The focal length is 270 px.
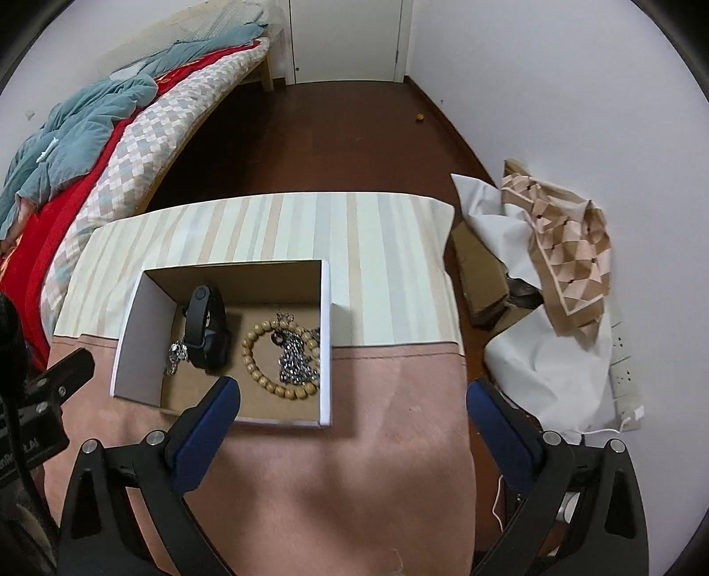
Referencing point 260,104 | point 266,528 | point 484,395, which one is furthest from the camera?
point 260,104

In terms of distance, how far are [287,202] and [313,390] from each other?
0.227 metres

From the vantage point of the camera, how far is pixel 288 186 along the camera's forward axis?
0.955 meters

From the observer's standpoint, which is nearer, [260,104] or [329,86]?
[260,104]

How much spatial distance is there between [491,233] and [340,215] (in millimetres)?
451

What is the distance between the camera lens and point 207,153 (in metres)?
1.094

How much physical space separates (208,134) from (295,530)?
1740 millimetres

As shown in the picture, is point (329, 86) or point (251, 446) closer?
point (251, 446)

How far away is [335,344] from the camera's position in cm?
23.9

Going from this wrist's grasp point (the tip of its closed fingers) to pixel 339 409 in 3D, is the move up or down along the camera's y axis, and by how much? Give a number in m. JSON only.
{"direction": "down", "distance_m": 0.053}

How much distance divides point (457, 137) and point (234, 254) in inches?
51.41

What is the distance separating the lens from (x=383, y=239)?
0.294m

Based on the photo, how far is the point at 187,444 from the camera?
2.54 inches

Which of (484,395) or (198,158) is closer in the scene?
(484,395)

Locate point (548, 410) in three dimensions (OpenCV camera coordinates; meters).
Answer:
(0.403, 0.225, 0.421)

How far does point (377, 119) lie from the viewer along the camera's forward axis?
1.241m

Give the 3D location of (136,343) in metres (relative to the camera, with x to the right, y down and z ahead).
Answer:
(-0.184, 0.036, 0.177)

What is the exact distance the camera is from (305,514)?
0.556 feet

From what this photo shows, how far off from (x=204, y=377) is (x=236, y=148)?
1.276 meters

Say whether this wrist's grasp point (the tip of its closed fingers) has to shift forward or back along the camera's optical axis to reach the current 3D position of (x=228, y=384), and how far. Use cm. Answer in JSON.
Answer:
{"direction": "back", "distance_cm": 3.1}

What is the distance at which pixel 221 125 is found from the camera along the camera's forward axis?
4.093 feet

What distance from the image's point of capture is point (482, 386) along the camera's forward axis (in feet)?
0.317

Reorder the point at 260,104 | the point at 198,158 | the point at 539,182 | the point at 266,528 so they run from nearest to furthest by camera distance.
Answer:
1. the point at 266,528
2. the point at 539,182
3. the point at 198,158
4. the point at 260,104

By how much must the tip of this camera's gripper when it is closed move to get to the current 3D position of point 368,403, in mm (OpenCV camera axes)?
(13, 49, 87)

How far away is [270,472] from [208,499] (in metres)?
0.070

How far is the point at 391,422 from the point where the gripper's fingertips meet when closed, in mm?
106

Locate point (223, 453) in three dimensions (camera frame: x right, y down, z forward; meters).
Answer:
(-0.110, 0.131, 0.189)
